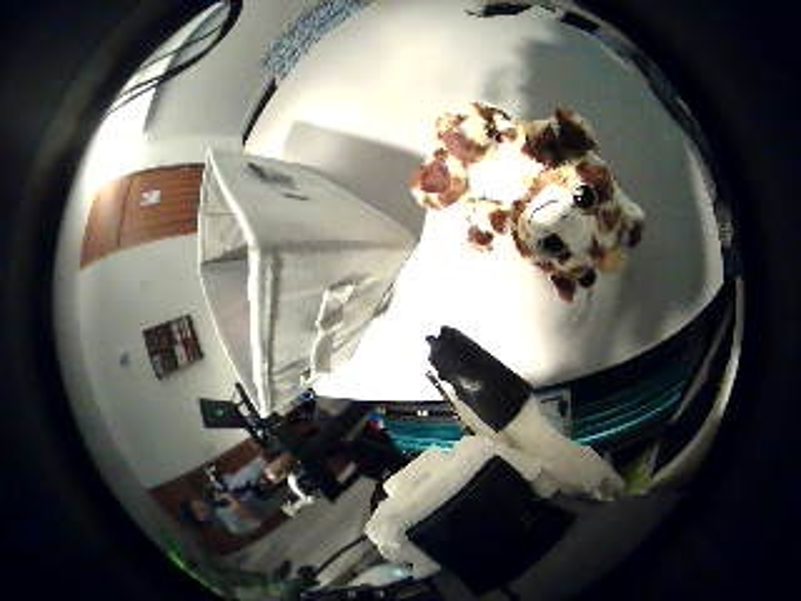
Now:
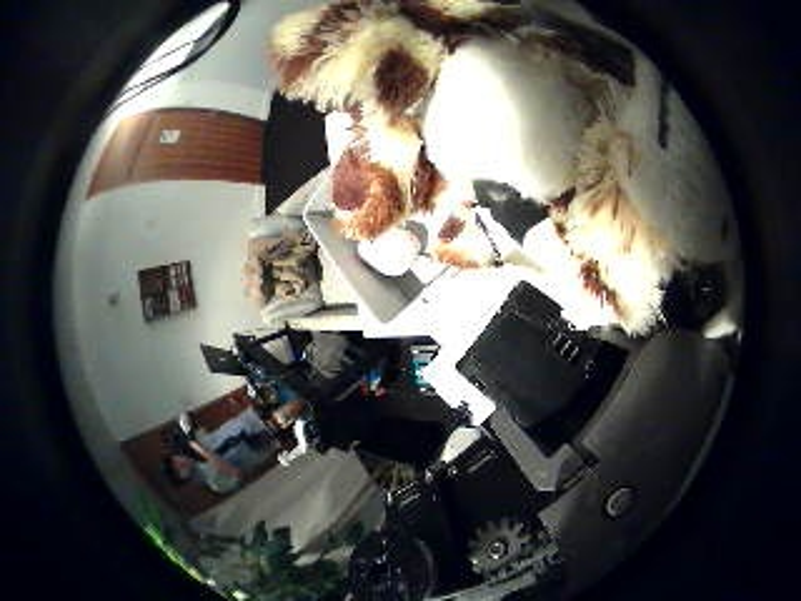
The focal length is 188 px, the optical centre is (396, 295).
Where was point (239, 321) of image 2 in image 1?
hidden
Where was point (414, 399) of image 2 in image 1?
hidden
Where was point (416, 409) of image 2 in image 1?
hidden
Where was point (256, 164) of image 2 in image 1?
hidden
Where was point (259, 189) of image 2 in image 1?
hidden
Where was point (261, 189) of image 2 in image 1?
hidden
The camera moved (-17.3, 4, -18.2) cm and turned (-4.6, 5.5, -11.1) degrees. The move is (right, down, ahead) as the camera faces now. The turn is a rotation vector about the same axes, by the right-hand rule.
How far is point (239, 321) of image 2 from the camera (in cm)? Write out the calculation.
In image 1: hidden, so can't triangulate
Depth ≈ 184.4 cm
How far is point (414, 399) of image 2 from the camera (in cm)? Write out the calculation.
In image 1: hidden, so can't triangulate
Depth ≈ 136.6 cm
